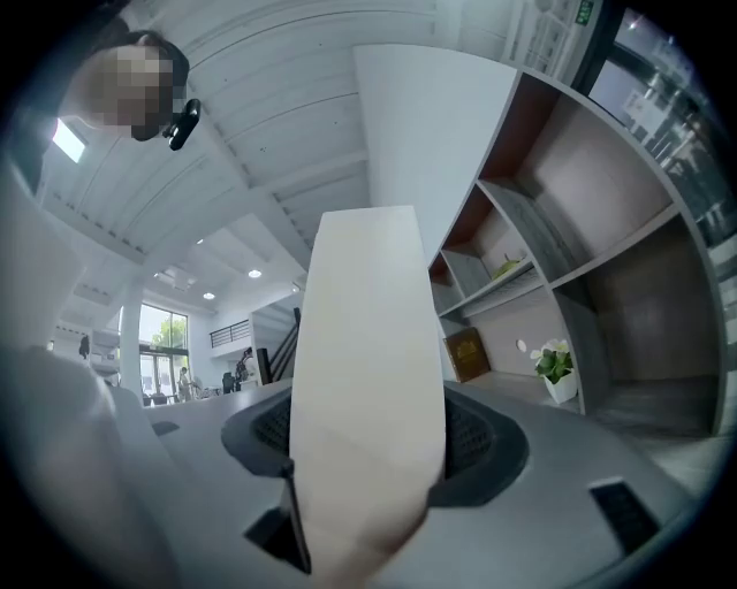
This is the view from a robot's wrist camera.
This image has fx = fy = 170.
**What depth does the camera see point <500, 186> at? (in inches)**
11.9 inches

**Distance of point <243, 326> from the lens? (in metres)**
6.326 metres

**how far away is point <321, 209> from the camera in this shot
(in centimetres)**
212.1 centimetres

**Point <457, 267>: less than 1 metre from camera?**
yes

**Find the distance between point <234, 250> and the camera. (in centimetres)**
498.1 centimetres

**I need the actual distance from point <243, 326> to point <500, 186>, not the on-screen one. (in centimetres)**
834.3 centimetres

